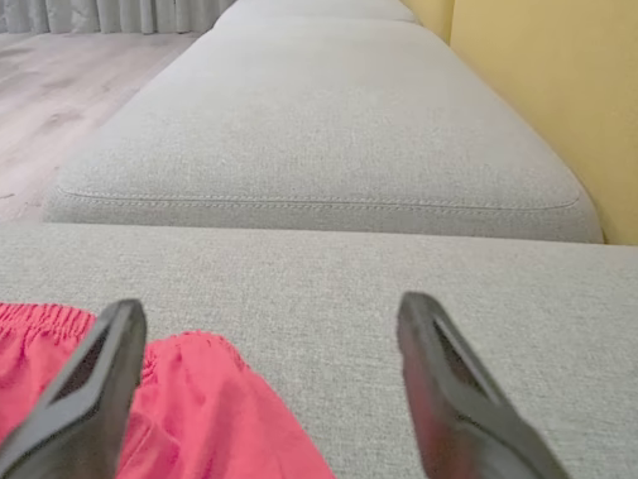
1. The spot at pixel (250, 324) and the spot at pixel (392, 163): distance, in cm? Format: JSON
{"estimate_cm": 34.4}
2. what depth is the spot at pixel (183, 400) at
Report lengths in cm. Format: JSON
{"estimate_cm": 21.7}
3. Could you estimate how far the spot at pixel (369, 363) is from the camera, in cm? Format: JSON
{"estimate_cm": 30.0}
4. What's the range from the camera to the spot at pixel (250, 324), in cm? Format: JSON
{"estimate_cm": 32.0}
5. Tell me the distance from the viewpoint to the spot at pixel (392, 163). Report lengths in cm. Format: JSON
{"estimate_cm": 62.5}
